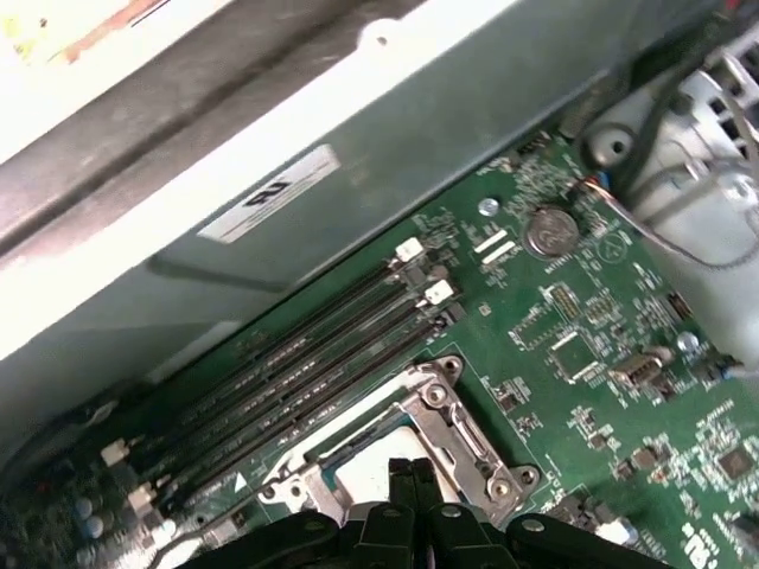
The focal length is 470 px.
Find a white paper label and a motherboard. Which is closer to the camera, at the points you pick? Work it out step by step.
White paper label: at (320, 162), depth ≈ 9.4 cm
Motherboard: at (506, 340), depth ≈ 19.8 cm
Comparison: 9.4 < 19.8
Closer: white paper label
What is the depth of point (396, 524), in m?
0.10
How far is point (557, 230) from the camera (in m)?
0.19
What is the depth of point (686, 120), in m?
0.22
